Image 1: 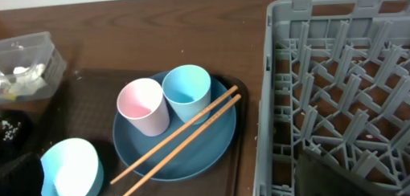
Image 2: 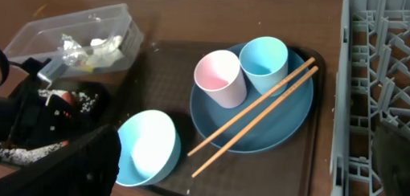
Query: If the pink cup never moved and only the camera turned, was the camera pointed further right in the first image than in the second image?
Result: yes
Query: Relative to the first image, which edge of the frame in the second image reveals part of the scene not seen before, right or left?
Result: left
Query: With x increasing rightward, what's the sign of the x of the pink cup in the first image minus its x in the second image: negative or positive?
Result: negative
